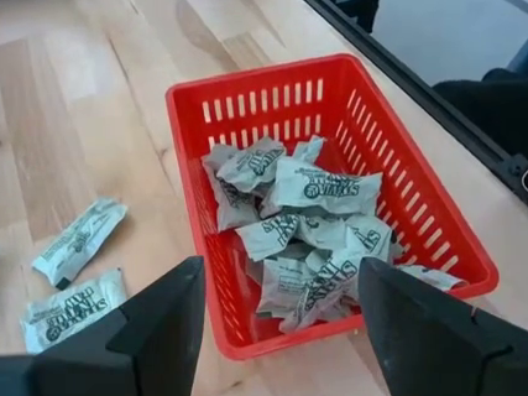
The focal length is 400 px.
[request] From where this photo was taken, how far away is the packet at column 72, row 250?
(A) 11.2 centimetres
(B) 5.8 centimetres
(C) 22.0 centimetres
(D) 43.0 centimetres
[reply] (C)
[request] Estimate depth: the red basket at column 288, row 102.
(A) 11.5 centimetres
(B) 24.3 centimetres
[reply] (B)
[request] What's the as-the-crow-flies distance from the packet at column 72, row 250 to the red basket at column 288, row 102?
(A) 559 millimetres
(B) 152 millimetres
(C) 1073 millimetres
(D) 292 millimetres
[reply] (B)
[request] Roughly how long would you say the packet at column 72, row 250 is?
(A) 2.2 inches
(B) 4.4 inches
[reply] (A)
